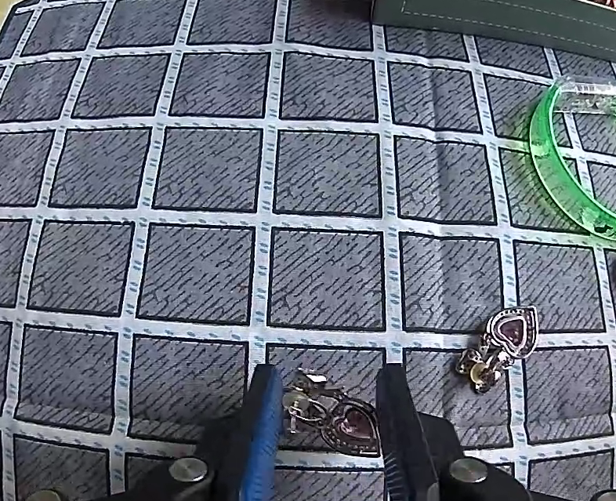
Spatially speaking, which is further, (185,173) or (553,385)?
(185,173)

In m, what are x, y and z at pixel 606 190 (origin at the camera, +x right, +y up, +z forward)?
(0.126, 0.026, 0.176)

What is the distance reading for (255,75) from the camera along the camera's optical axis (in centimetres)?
18.7

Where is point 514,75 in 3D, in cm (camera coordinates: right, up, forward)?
(9.2, 7.9, 19.4)

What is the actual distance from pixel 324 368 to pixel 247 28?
146 mm

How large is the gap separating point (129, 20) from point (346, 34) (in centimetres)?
10.2

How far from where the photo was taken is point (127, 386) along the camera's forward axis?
0.143 metres

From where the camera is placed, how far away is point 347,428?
142 mm

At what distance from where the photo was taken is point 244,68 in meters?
0.188

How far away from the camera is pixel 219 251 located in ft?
0.527

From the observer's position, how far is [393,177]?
172 millimetres

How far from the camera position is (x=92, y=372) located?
0.473 feet

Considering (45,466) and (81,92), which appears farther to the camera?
(81,92)

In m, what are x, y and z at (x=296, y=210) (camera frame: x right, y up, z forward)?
(-0.004, 0.014, 0.167)

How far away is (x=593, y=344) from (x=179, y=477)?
5.85 inches

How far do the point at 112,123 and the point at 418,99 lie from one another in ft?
0.402

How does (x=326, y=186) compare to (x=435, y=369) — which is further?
(x=326, y=186)

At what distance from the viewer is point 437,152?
178mm

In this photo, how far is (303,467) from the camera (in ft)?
0.448

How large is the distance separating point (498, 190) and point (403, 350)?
0.237ft

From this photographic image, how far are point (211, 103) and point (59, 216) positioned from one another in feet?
0.238
